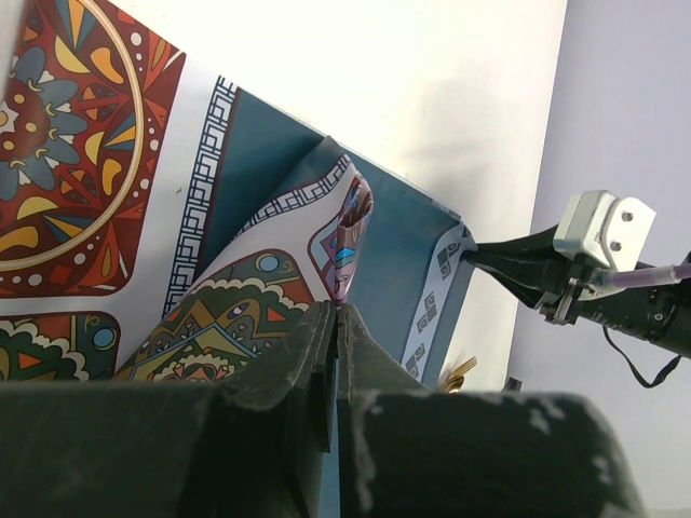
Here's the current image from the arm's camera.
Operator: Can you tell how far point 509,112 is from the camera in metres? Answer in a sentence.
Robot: The picture puts point 509,112 at a depth of 0.479 m.
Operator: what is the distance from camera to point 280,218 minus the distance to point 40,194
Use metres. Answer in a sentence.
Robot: With point 40,194 set to zero depth, point 280,218 sits at 0.073 m.
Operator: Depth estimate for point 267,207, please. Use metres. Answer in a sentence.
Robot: In this image, the depth of point 267,207 is roughly 0.210 m.
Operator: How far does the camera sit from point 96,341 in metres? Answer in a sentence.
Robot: Relative to the camera, point 96,341 sits at a depth of 0.162 m.
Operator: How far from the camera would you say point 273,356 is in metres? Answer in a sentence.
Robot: In this image, the depth of point 273,356 is roughly 0.092 m.
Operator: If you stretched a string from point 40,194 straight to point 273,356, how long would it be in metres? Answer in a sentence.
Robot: A string stretched from point 40,194 to point 273,356 would measure 0.102 m.
